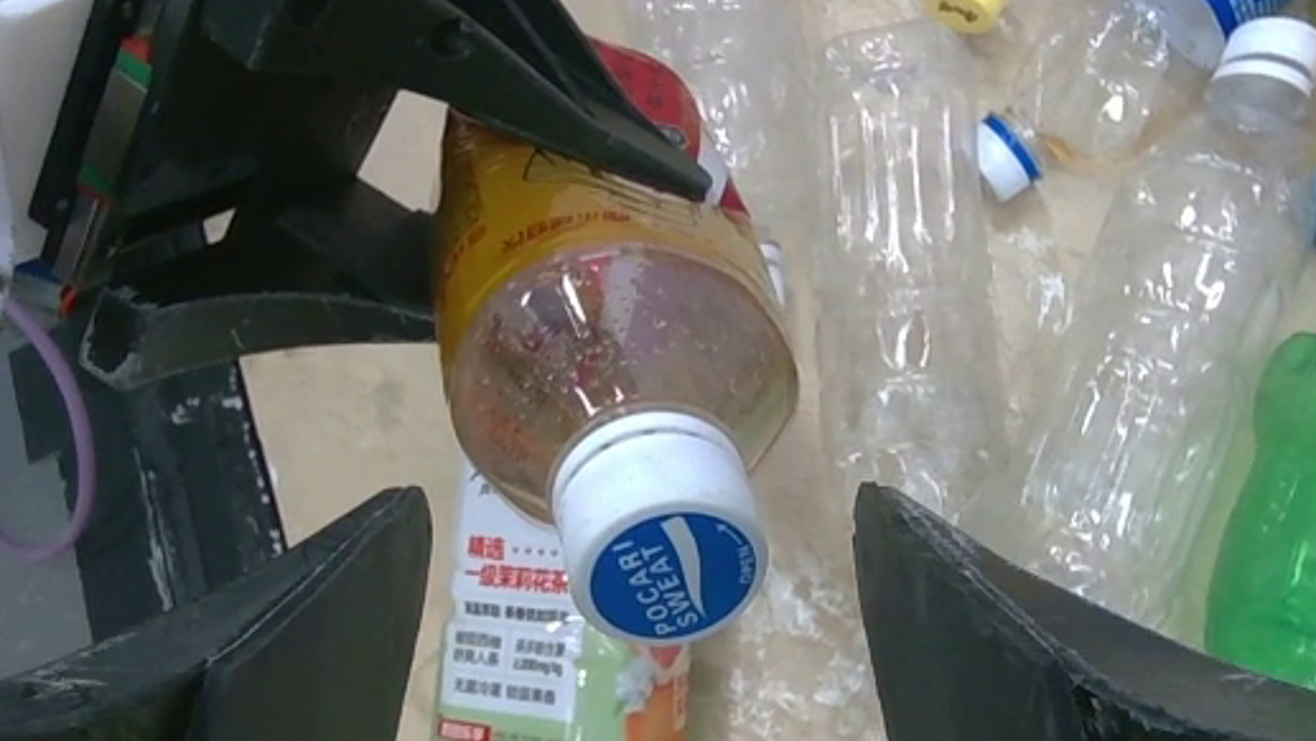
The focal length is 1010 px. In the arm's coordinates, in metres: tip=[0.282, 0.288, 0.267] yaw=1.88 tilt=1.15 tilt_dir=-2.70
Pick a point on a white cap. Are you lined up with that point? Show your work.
White cap: at (658, 520)
Going straight down, the gripper lands at: (637, 510)
Error right in the picture ≈ 0.006 m
Error up in the picture ≈ -0.003 m
Picture right, in the arm's axes = (cos(yaw), sin(yaw)) = (cos(1.88), sin(1.88)) = (-0.304, 0.953)
Picture up, in the arm's axes = (-sin(yaw), cos(yaw)) = (-0.953, -0.304)
Move = error right · picture right + error up · picture up = 0.006 · (-0.304, 0.953) + (-0.003) · (-0.953, -0.304) = (0.001, 0.007) m
Target = tip + move = (0.282, 0.288) + (0.001, 0.007) = (0.283, 0.295) m
Distance to move = √(0.001² + 0.007²) = 0.007 m
Lined up (within 0.02 m)? 0.007 < 0.02, so yes
